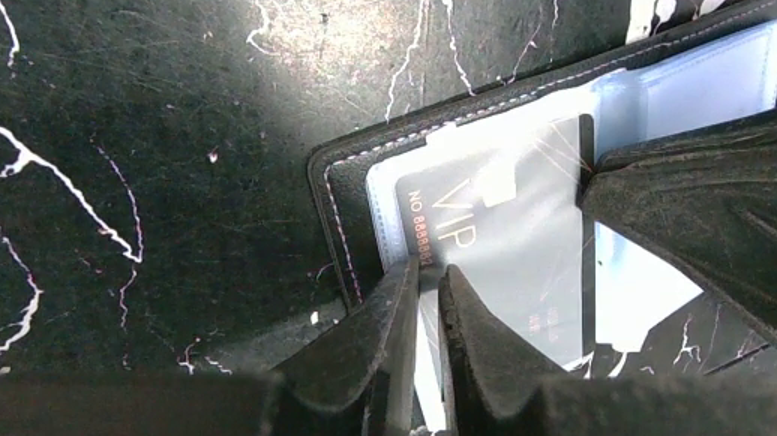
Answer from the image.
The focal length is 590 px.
Q: On which side, left or right, of the fingers is the black VIP card seen at (495, 212)?
A: Right!
Q: how far do I still have to push forward to be even with the black VIP card seen at (495, 212)
Report lengths in cm.
A: About 1.7 centimetres, forward only.
